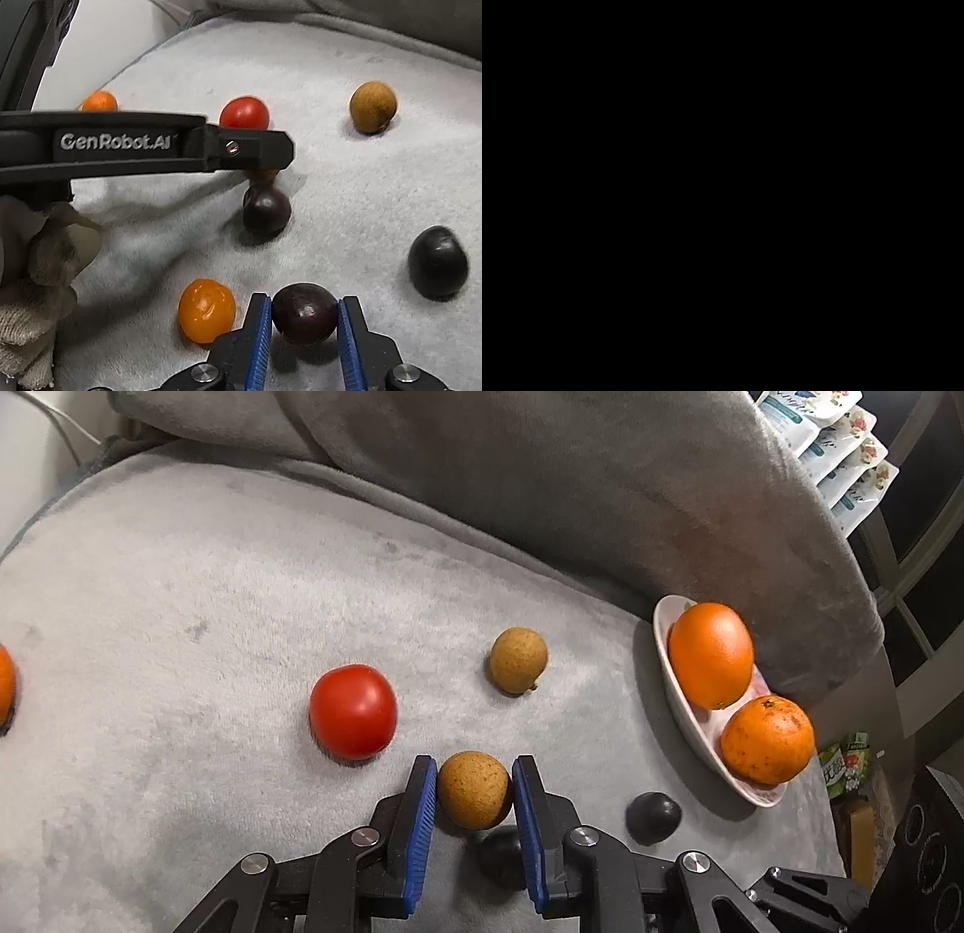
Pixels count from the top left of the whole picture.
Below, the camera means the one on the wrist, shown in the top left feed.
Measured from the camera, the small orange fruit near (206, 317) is 13.3 cm away.
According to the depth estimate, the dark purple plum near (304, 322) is 11.3 cm from the camera.
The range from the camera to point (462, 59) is 21.5 cm.
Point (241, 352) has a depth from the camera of 8.8 cm.
